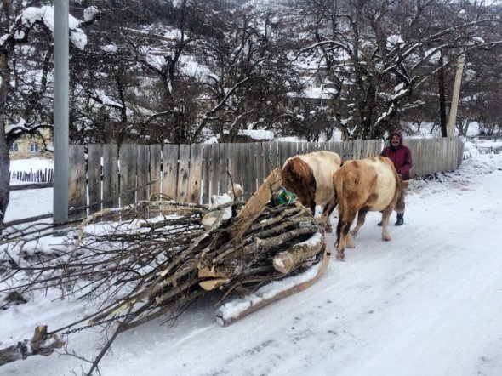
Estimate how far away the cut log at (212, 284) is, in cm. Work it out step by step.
Edges: (199, 285), (230, 279)
Physical size: about 26.8 cm
Size in the image = sqrt((230 - 199)^2 + (285 - 279)^2) = 32 px
Focal length: about 360 px
Distance from the camera = focal length * physical size / size in the image = 360 * 26.8 / 32 = 301.5 cm
